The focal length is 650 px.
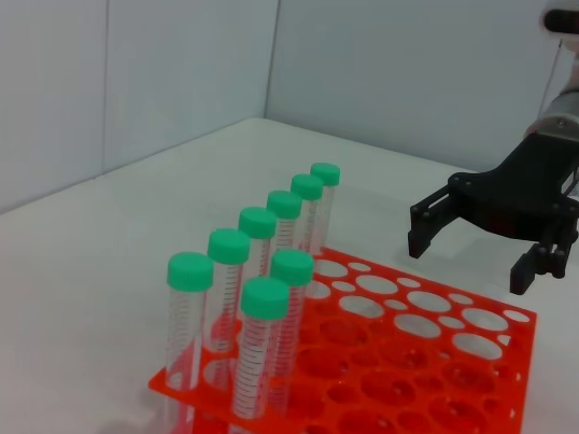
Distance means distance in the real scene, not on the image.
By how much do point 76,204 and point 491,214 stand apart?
363mm

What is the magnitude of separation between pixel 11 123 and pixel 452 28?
1.863 feet

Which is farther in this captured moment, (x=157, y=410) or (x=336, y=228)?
(x=336, y=228)

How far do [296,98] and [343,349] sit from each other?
2.150 feet

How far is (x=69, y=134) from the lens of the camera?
0.618 metres

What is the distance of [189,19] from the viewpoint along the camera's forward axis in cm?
74.2

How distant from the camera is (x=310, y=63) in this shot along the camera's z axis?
0.943m

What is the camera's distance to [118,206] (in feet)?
2.013

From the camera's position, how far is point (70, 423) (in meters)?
0.353

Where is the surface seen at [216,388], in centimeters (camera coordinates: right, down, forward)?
(-3.5, 8.3, 31.9)

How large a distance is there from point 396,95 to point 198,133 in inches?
11.14

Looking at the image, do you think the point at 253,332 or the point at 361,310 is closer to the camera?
the point at 253,332

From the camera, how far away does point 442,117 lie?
90.2 cm

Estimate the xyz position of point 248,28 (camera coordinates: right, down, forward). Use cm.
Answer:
(-5.5, -25.0, 86.9)

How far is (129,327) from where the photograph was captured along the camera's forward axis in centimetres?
44.1

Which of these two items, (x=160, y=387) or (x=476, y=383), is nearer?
(x=160, y=387)

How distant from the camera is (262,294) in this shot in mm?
277

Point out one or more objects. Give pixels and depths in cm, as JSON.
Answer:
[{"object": "rack", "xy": [447, 430], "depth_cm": 31.7}]
